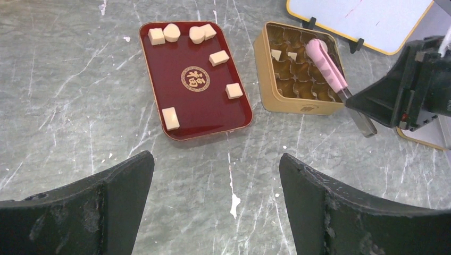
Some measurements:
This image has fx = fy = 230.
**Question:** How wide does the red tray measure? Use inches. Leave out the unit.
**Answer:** 6.5

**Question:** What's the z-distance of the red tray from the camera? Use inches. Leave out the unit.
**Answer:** 16.7

